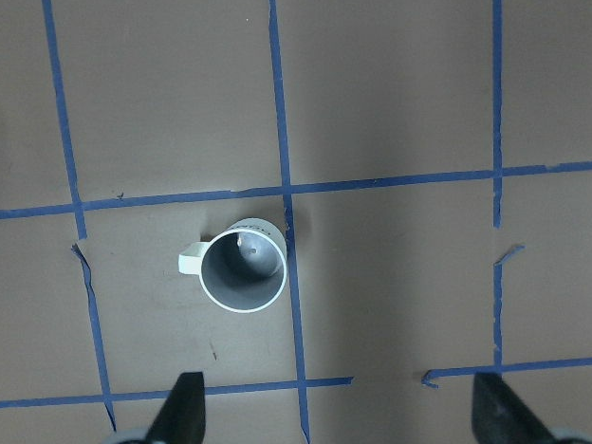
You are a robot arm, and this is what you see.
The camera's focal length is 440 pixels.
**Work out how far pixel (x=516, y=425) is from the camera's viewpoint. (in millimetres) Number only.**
114

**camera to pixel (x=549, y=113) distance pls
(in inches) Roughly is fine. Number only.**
19

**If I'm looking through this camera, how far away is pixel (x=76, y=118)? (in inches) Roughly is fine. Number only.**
19

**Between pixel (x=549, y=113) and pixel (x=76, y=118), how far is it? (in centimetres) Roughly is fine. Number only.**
52

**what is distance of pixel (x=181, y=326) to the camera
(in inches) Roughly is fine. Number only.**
21

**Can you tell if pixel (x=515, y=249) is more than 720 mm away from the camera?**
no

